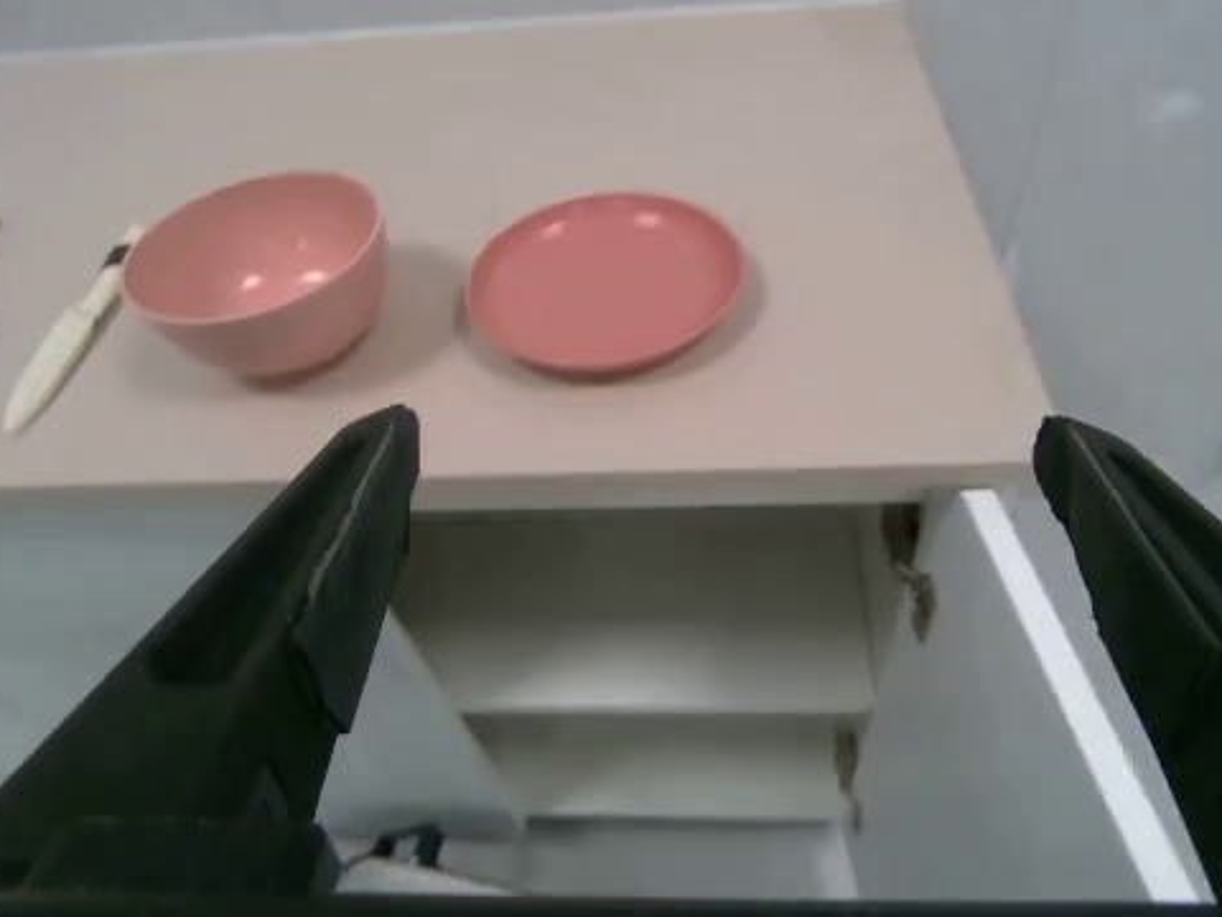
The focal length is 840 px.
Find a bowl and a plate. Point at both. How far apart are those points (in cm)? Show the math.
Bowl: pixel (258, 268), depth ≈ 53.7 cm
Plate: pixel (604, 284), depth ≈ 55.8 cm
Difference in the image plane ≈ 22.1 cm
Depth difference = 55.8 - 53.7 = 2.1 cm
Straight-line distance = sqrt(difference in the image plane^2 + depth difference^2) = sqrt(22.1^2 + 2.1^2) = 22.2 cm
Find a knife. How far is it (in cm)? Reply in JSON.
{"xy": [82, 319], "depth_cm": 54.8}
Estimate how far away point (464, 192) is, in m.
0.65
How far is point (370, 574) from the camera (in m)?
0.10
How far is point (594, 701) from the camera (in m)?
0.78
